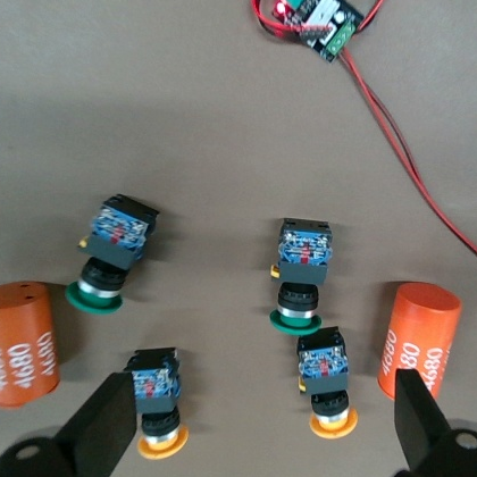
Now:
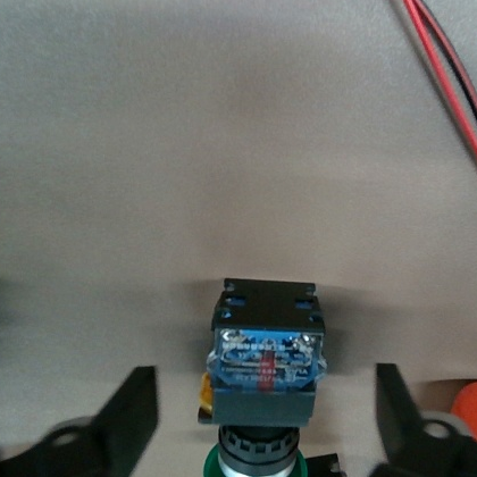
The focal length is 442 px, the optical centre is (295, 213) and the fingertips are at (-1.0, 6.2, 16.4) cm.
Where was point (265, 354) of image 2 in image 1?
[305, 244]
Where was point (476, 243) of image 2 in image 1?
[405, 204]
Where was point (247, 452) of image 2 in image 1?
[293, 297]
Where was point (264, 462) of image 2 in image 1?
[301, 303]
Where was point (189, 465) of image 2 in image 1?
[257, 329]
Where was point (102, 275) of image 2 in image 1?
[226, 214]
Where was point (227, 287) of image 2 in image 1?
[286, 220]
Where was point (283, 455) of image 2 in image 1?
[311, 302]
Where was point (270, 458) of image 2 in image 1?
[305, 301]
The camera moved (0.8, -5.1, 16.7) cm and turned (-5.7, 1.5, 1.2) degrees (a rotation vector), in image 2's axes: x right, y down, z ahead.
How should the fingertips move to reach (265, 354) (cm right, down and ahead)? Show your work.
In image 1: (305, 244)
Lens distortion: small
Without the rotation = (305, 244) rotated by (5.7, -1.5, -1.2) degrees = (294, 200)
Disparity in y = 200 - 354 = -154 px
Pixels from centre = 200 - 213 = -13 px
Depth = (focal length * move down - pixels from centre * move ahead) / disparity = (442 * (-5.1) - (-13) * 16.7) / (-154) = (-2254.2 - (-217.1)) / (-154) = -2037.1 / (-154) = 13.2 cm
Right of the camera = (x - centre x) * depth / focal length = (265 - 295) * 13.2 / 442 = -0.9 cm
Down from the camera = (y - centre y) * depth / focal length = (354 - 213) * 13.2 / 442 = 4.2 cm
Offset = (right, down, depth) - fingertips = (-0.9, 4.2, 13.2) - (-1.0, 6.2, 16.4) = (0.1, -2.0, -3.2) cm
Would closing now pinch that exact spot? no
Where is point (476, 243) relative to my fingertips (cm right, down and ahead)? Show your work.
In image 1: (405, 204)
Lens distortion: small
Without the rotation = (405, 204) rotated by (5.7, -1.5, -1.2) degrees = (393, 158)
Disparity in y = 158 - 243 = -85 px
Pixels from centre = 158 - 213 = -55 px
Depth = (focal length * move down - pixels from centre * move ahead) / disparity = (442 * (-5.1) - (-55) * 16.7) / (-85) = (-2254.2 - (-918.5)) / (-85) = -1335.7 / (-85) = 15.7 cm
Right of the camera = (x - centre x) * depth / focal length = (476 - 295) * 15.7 / 442 = 6.4 cm
Down from the camera = (y - centre y) * depth / focal length = (243 - 213) * 15.7 / 442 = 1.1 cm
Offset = (right, down, depth) - fingertips = (6.4, 1.1, 15.7) - (-1.0, 6.2, 16.4) = (7.4, -5.1, -0.7) cm
Would closing now pinch that exact spot? no
